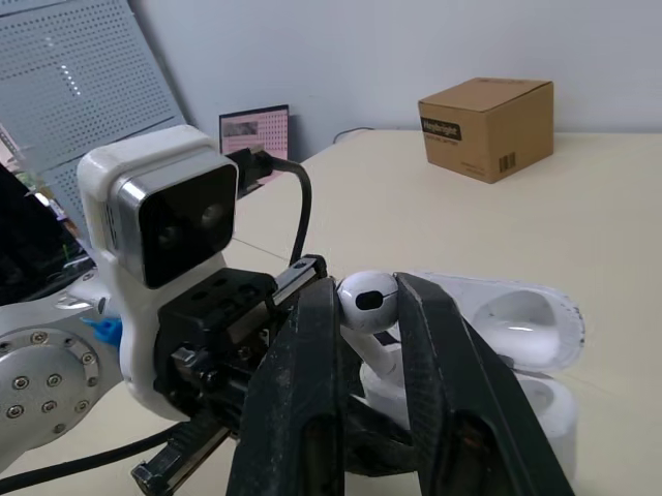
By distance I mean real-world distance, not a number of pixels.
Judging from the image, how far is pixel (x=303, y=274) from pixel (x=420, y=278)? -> It's about 9.3 centimeters.
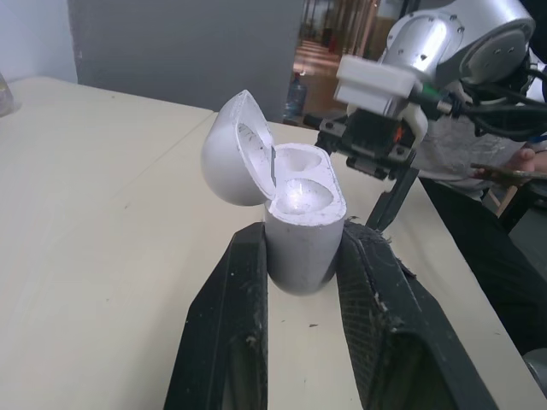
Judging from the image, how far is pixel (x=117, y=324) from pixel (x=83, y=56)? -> It's about 75.3 centimeters.
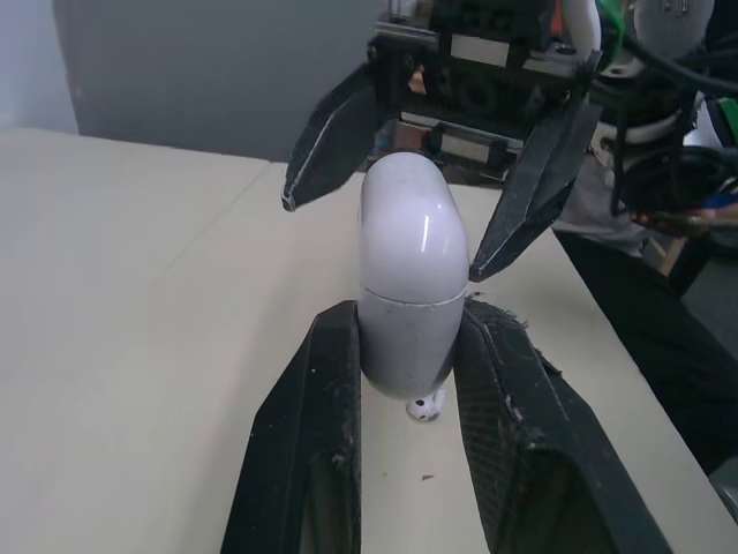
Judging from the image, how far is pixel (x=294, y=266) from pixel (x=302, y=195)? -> It's about 26.6 centimeters.
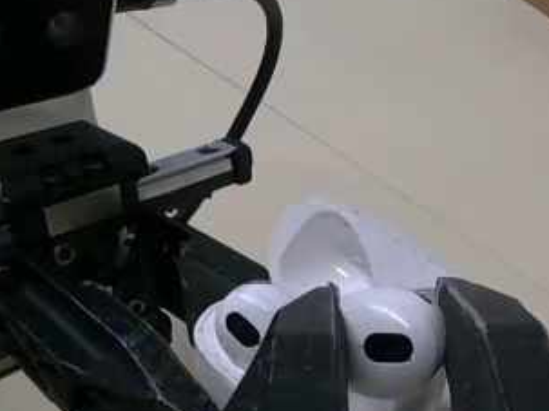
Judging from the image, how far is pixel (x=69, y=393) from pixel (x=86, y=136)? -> It's about 7.1 centimeters.
